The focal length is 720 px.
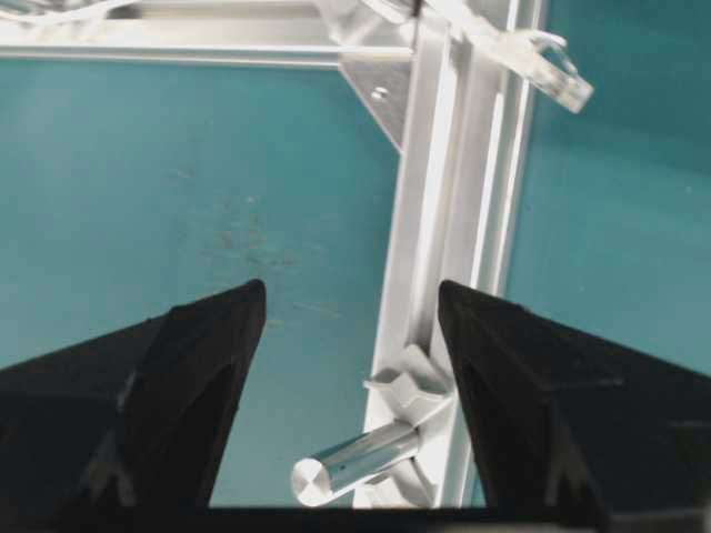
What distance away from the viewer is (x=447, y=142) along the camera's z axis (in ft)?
0.709

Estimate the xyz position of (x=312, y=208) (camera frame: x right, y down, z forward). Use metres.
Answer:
(-0.014, -0.026, 0.270)

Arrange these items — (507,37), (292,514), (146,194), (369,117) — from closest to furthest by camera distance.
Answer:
(292,514), (507,37), (369,117), (146,194)

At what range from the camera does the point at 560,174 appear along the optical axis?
0.732 ft

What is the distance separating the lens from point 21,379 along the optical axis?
86mm

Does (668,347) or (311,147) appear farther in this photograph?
(311,147)

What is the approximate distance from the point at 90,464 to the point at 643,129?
0.189m

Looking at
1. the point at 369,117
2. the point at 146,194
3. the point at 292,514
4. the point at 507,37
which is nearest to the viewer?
the point at 292,514

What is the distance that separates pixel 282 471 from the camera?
0.281m

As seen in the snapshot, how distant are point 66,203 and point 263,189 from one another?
0.116 m

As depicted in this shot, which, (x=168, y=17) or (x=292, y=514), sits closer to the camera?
(x=292, y=514)

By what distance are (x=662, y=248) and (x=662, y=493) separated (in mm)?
157

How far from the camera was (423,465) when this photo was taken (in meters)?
0.213

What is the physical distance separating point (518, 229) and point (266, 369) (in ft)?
0.375

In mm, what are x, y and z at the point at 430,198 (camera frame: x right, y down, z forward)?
(24, -24, 216)

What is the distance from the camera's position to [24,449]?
0.073 meters

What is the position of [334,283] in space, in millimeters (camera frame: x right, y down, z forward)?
(-6, 2, 267)

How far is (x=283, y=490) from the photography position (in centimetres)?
28.1

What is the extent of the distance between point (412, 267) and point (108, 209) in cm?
17.0

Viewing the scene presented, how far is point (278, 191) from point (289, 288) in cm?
3.7

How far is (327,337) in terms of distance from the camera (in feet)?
0.883

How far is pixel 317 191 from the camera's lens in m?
0.269
